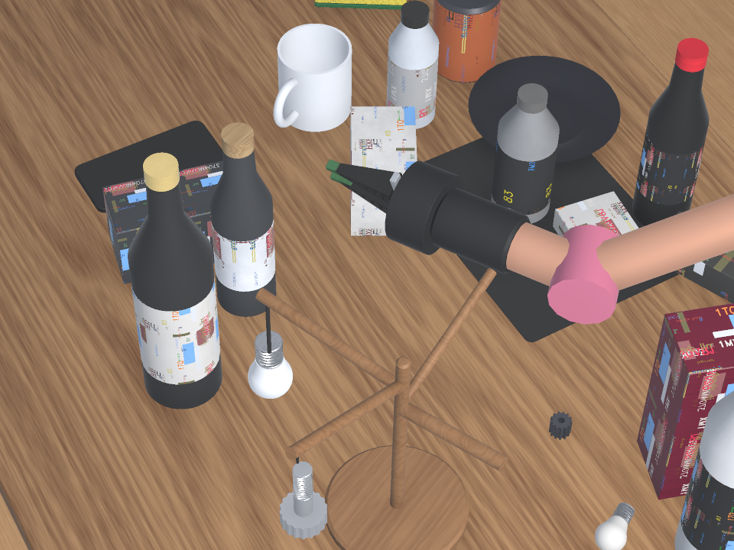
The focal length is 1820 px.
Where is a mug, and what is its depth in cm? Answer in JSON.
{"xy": [313, 91], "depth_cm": 195.4}
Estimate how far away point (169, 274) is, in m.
1.610
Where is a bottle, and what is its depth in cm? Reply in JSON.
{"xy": [526, 154], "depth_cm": 183.5}
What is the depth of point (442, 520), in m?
1.663
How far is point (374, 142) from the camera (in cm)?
189.2
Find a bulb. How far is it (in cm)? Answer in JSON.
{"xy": [615, 528], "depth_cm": 164.2}
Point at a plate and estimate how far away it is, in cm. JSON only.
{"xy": [568, 101], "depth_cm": 202.9}
